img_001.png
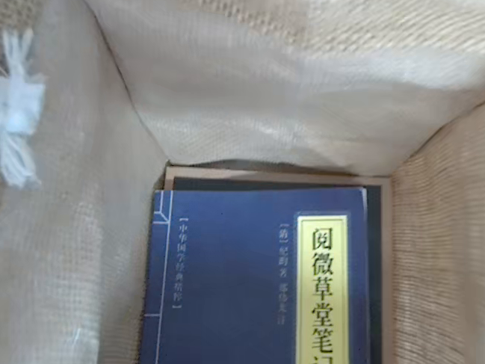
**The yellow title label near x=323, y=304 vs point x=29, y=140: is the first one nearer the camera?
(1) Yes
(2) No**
(2) No

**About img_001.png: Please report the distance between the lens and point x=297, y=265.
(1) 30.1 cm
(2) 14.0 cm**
(1) 30.1 cm

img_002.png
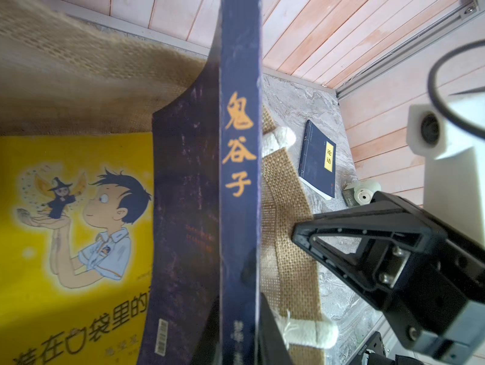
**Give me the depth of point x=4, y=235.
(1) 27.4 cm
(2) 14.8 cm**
(2) 14.8 cm

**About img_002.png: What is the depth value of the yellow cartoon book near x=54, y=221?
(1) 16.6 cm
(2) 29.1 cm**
(1) 16.6 cm

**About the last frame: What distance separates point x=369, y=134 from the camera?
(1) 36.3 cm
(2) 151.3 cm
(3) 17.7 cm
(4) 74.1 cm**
(4) 74.1 cm

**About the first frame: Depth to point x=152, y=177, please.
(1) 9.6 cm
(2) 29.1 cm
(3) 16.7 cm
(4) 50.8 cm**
(2) 29.1 cm

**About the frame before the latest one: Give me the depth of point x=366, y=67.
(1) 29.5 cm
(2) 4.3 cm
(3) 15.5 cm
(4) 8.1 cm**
(3) 15.5 cm

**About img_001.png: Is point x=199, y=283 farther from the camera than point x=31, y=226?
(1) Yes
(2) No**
(1) Yes

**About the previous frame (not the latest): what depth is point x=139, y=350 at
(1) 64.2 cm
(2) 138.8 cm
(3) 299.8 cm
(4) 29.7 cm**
(4) 29.7 cm

